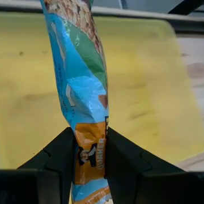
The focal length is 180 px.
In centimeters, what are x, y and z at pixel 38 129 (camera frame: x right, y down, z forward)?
(-7.9, 3.4, 21.7)

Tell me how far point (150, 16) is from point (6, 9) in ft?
0.833

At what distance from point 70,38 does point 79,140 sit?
48mm

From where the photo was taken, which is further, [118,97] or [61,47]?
[118,97]

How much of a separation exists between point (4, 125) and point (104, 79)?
0.161 m

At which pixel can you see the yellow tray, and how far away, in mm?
[156,90], 322 mm

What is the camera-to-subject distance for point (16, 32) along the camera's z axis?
0.232 metres

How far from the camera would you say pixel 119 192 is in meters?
0.077

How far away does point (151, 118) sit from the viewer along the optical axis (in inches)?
12.37

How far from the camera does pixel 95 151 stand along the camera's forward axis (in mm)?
85

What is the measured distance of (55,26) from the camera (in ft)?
0.285

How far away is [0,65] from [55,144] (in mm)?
182

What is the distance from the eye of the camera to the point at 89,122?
0.277ft

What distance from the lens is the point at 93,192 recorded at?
8.9 centimetres

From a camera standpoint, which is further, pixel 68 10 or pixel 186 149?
pixel 186 149

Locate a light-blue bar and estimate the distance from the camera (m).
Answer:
(79, 85), 0.086 m

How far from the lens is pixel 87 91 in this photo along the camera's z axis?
0.282 feet

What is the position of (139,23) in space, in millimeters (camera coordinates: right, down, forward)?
(51, -111, 273)

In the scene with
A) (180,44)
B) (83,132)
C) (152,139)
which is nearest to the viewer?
(83,132)
